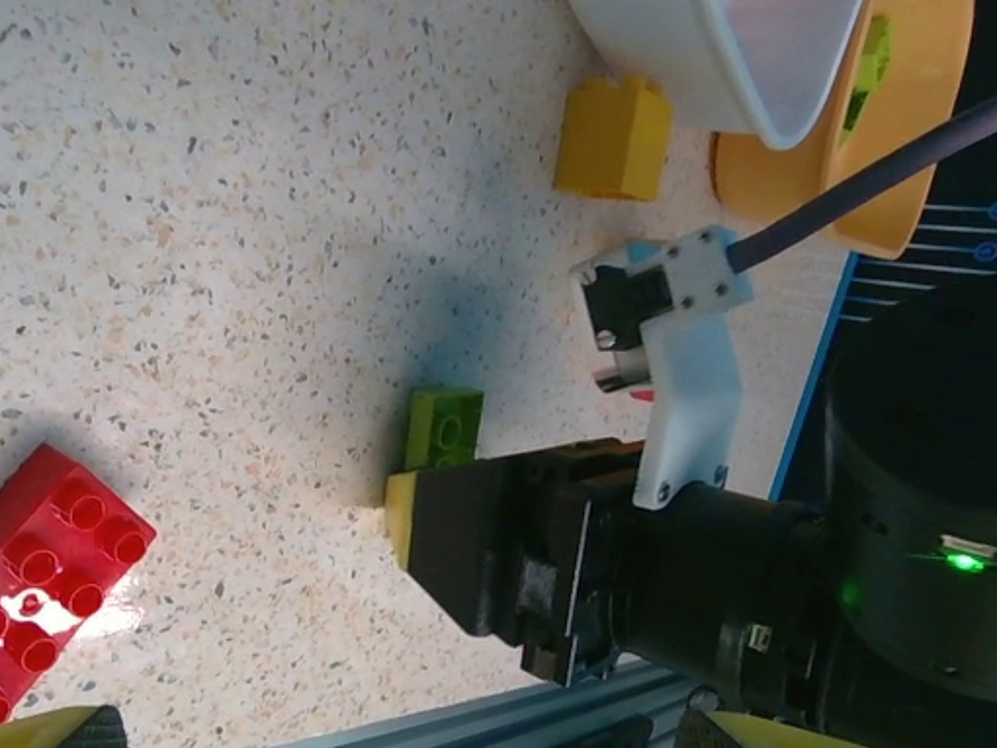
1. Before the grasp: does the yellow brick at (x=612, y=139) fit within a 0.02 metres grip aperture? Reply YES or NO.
NO.
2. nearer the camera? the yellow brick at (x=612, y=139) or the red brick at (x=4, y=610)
It looks like the red brick is nearer.
